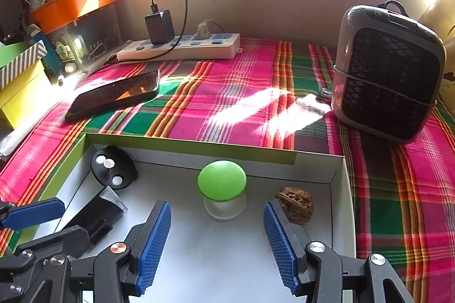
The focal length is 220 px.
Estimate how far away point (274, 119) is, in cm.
23.1
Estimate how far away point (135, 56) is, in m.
0.397
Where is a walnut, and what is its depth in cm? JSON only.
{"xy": [296, 203], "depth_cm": 13.4}
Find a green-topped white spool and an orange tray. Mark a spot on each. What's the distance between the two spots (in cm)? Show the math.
Green-topped white spool: pixel (221, 182), depth: about 14.5 cm
Orange tray: pixel (74, 4), depth: about 33.3 cm
Gap in the image plane: about 48.2 cm
Depth gap = 33.3 - 14.5 = 18.8 cm
Straight-line distance = sqrt(gap in the image plane^2 + depth gap^2) = sqrt(48.2^2 + 18.8^2) = 51.7 cm
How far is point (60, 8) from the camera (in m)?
0.326
